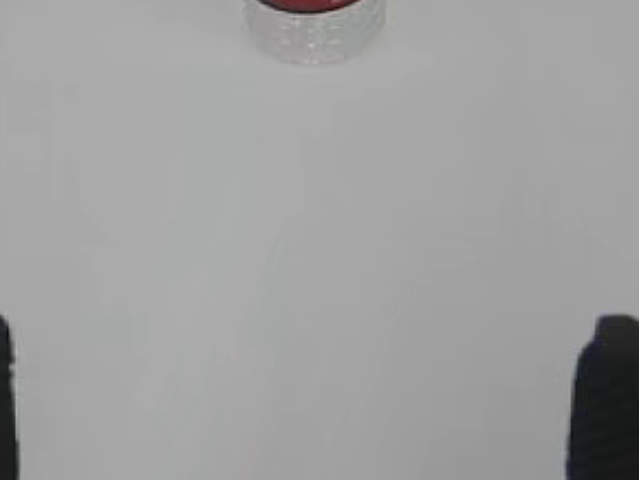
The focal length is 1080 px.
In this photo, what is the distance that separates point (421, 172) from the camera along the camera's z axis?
1.442 feet

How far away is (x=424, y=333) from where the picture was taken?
0.394 m

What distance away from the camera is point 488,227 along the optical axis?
421 millimetres

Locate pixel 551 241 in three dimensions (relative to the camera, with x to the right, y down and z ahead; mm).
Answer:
(88, 0, 416)

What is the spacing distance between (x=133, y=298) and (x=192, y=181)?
0.193 ft

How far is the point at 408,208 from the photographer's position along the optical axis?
42.8cm

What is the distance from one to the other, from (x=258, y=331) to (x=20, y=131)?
147 mm

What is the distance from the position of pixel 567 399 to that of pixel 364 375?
0.226 feet

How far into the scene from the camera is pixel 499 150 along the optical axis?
0.443 metres

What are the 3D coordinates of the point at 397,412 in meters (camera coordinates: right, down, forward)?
(0.027, 0.058, 0.377)

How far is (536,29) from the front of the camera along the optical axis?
0.486m

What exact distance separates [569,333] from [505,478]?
60 mm

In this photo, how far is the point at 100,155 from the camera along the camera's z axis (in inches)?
17.81

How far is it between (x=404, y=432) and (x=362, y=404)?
0.017 meters

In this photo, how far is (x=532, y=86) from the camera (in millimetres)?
464

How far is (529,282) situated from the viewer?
405 mm

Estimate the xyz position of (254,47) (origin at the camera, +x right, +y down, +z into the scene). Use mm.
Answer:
(-30, -88, 488)

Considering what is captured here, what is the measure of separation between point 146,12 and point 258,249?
0.501ft
